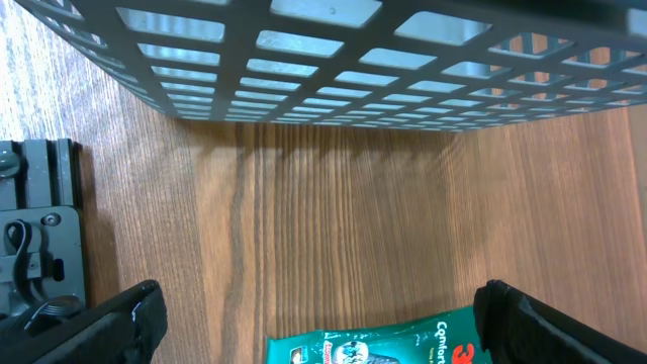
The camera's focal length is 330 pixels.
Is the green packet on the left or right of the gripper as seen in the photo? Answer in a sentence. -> With respect to the fingers, the green packet is located on the right.
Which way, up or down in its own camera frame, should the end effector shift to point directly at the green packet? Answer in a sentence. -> Seen from the hand camera, aiming at the green packet calls for a shift down.
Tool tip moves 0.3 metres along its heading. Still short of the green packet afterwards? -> No
